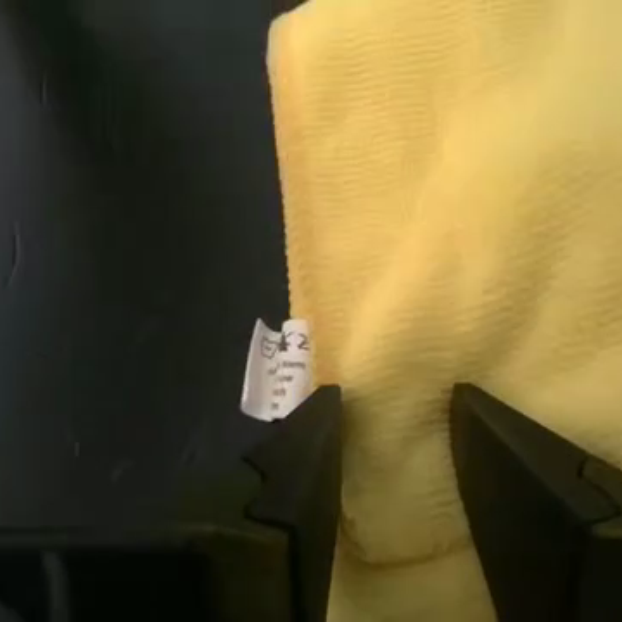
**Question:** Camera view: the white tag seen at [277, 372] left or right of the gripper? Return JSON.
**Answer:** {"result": "left"}

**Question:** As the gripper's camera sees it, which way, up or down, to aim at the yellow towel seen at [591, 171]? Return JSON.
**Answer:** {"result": "up"}

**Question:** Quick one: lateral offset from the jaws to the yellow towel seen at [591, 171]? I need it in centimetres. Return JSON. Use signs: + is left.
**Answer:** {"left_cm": -4.2}

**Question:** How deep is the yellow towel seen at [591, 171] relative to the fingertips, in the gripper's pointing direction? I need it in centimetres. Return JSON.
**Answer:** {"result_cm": 2.7}

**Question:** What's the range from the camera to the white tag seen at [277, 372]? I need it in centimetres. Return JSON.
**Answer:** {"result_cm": 11.9}

